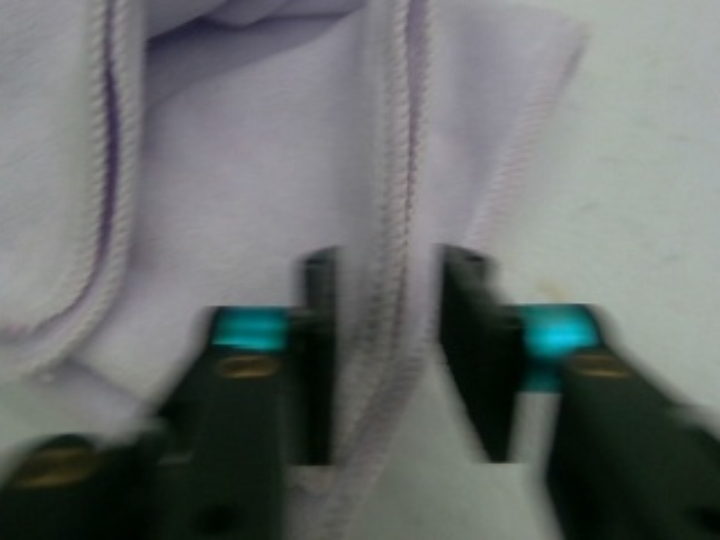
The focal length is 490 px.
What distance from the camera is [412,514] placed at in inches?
4.55

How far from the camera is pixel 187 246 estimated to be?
0.487ft

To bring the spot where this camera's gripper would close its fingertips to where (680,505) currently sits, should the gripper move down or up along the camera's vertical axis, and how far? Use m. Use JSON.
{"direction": "down", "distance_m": 0.017}

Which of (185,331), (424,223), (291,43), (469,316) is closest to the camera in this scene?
(469,316)

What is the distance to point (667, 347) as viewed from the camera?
132 mm

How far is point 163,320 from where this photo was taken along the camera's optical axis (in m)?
0.133

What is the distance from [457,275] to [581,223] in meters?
0.077

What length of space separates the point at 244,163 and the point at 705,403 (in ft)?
0.487

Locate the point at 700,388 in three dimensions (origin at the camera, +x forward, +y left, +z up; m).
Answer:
(0.127, -0.086, -0.030)

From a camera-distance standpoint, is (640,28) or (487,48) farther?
(640,28)

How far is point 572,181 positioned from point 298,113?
9.3 cm

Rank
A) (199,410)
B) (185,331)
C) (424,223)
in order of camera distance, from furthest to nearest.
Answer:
1. (424,223)
2. (185,331)
3. (199,410)

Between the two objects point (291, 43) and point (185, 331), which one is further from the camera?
point (291, 43)

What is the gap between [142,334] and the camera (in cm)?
13.0

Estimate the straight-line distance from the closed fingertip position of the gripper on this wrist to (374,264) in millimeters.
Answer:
25

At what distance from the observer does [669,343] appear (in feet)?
0.436

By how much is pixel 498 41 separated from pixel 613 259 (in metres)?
0.080

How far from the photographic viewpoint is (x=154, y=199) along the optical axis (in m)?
0.159

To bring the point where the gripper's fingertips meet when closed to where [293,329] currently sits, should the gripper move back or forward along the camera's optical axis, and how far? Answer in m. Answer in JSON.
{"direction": "back", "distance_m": 0.036}

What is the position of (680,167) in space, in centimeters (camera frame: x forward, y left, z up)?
(15.9, -10.2, 3.3)

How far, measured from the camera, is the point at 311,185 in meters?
0.157

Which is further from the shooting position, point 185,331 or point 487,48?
point 487,48

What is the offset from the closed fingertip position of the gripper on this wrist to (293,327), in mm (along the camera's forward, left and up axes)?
(-35, 14, -3)

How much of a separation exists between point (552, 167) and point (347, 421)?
10.7 cm

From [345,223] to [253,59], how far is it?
0.079m

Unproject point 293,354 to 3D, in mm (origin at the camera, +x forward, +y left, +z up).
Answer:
(76, 10, -13)

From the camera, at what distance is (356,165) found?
0.154 meters
